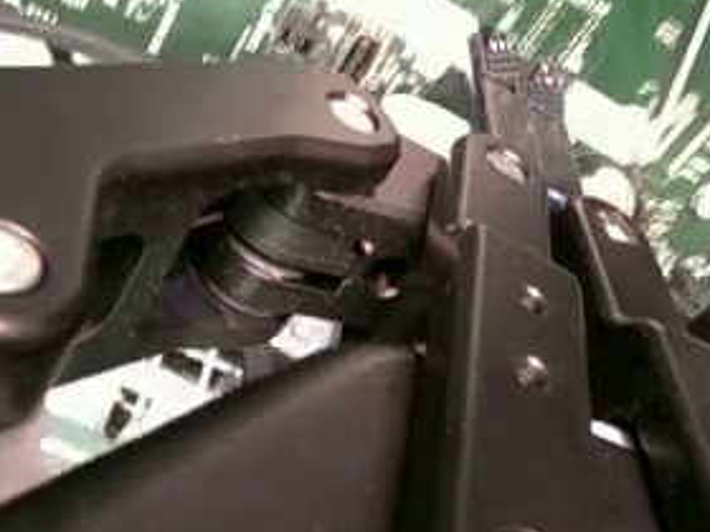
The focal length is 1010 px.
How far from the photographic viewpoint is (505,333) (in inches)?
3.65

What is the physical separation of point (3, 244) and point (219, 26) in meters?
0.149

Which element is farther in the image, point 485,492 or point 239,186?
point 239,186

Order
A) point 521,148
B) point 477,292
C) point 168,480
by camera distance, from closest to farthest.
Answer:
point 168,480, point 477,292, point 521,148

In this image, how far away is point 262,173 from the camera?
108 mm

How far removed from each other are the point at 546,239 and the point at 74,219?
0.062m

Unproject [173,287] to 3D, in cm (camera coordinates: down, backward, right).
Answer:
(0.3, -11.5, -2.0)

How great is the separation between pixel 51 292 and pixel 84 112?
0.025 meters

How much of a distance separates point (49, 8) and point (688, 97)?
0.453ft

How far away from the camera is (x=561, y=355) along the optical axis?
0.095 meters

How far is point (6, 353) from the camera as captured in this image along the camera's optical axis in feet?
0.238

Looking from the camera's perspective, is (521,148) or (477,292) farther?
(521,148)

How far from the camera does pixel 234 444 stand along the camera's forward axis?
0.075 meters

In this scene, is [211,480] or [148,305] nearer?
[211,480]

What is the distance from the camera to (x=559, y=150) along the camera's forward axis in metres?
0.149

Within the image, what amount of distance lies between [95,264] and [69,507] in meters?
0.023

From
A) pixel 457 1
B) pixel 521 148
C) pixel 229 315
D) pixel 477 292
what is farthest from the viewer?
pixel 457 1

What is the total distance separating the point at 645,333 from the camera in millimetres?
107

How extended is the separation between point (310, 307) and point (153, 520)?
0.056 m

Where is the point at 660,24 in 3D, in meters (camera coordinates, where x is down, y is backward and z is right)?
(-0.050, -0.207, 0.064)

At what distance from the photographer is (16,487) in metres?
0.075

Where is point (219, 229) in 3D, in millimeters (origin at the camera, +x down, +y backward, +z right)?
(-4, -118, -15)

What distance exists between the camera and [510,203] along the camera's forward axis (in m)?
0.125
